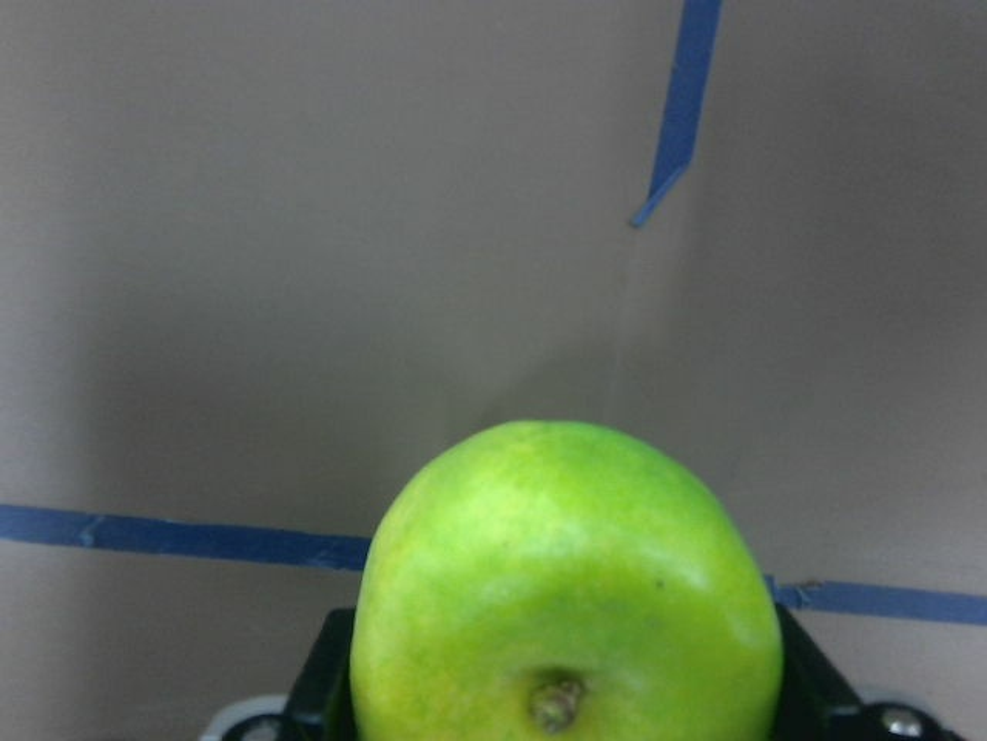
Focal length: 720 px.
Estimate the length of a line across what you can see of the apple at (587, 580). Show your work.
True span ≈ 8.4 cm
Edges: (363, 580), (762, 580)
Span in pixels = 762 − 363 = 399 px
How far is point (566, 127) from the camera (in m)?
0.18
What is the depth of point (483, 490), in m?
0.14
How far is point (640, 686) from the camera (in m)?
0.14
